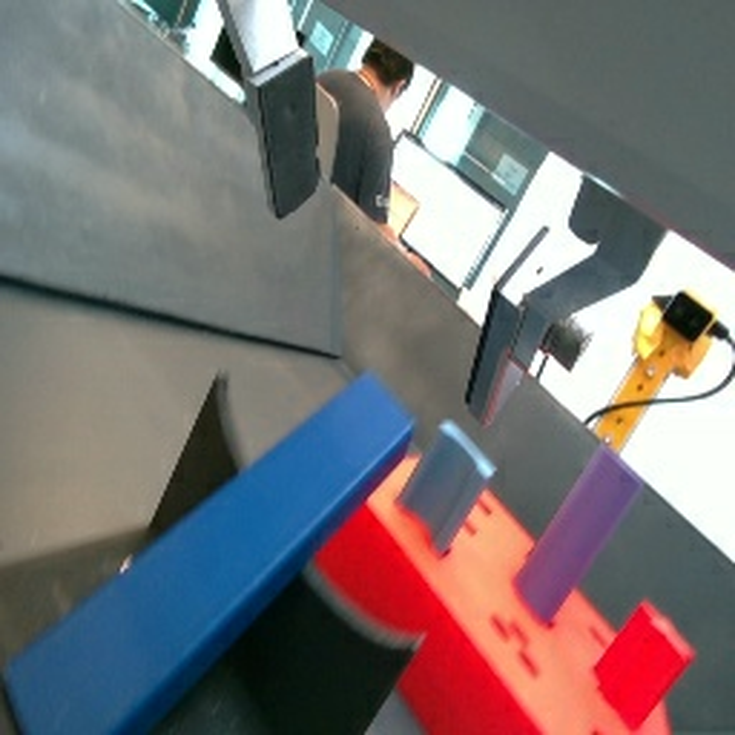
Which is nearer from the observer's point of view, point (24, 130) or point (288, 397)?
point (24, 130)

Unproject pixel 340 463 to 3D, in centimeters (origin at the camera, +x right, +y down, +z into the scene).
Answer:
(-0.8, 2.9, 18.1)

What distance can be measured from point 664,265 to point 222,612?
2698 mm

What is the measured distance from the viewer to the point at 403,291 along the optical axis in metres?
0.640

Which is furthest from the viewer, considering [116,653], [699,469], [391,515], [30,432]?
[699,469]

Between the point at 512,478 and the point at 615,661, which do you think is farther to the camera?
the point at 512,478

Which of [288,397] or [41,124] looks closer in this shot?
[41,124]

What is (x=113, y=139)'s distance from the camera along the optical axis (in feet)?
1.173

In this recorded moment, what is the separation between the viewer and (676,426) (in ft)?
8.392

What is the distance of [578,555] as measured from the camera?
0.993ft

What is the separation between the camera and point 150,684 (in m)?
0.127

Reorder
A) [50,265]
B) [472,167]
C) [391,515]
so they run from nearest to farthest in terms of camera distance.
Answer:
[391,515] < [50,265] < [472,167]

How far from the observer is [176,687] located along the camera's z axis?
0.135 meters

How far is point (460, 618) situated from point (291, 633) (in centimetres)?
10.9

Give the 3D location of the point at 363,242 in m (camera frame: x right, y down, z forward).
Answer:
(0.006, -0.141, 0.676)

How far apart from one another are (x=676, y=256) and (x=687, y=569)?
2249mm

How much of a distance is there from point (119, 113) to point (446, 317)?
16.35 inches

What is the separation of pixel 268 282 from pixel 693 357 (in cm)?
53.4

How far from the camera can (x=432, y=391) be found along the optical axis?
602 mm

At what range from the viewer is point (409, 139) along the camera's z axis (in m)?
2.668

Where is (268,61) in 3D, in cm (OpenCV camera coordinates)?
(-2.8, -7.1, 13.8)

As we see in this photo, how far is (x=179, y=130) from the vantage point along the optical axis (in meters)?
0.423

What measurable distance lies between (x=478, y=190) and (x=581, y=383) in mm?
970
